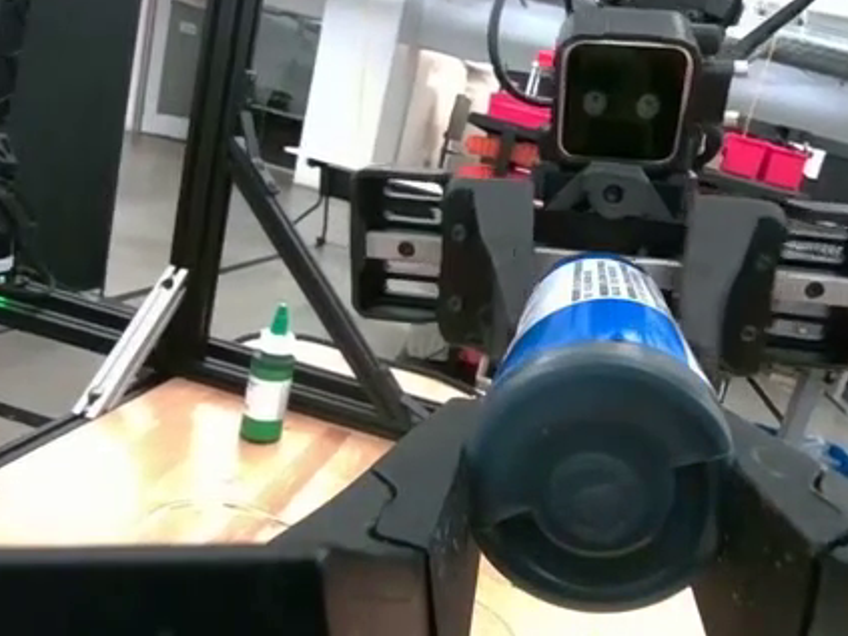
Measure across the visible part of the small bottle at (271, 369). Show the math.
True size ~ 12.0 cm
Edge pixels: (257, 443), (284, 303)
Size in pixels = sqrt((284 - 257)**2 + (443 - 303)**2) = 143 px
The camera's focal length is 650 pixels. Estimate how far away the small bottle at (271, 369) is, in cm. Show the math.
Distance = focal length * true size / size in pixels = 650 * 12.0 / 143 = 54.5 cm
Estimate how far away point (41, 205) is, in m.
2.62
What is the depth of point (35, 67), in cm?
243.4
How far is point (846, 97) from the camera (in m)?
4.36
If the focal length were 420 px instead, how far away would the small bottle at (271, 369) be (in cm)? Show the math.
Distance = focal length * true size / size in pixels = 420 * 12.0 / 143 = 35.2 cm
